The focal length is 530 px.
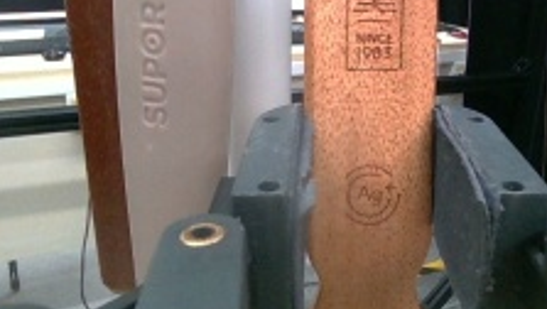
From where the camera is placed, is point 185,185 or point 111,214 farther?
point 111,214

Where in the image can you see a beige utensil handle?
(168, 67)

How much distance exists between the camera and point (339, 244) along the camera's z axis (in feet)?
0.316

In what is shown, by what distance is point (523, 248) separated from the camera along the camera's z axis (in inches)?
2.91

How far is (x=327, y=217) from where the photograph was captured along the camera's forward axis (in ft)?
0.316

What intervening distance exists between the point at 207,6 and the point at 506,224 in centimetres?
6.3

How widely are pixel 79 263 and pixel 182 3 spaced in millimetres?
1854

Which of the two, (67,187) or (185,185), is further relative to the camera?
(67,187)

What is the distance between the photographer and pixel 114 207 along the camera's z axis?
13.7 centimetres

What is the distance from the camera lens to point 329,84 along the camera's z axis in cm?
9.4

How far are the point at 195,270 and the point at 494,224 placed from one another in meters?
0.041

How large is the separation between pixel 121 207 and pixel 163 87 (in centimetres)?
4.6

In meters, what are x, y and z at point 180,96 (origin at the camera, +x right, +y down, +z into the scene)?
(-0.017, -0.011, 0.102)

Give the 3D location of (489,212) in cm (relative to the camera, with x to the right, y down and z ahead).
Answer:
(3.1, 0.8, 7.4)

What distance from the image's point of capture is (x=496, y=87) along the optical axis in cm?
128.4

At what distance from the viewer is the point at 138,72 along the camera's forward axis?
0.101 m

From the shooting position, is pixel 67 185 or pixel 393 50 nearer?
pixel 393 50

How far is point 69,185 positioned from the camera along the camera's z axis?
1398 millimetres

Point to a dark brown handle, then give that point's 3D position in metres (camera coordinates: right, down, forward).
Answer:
(87, 6), at (-0.041, -0.033, 0.120)
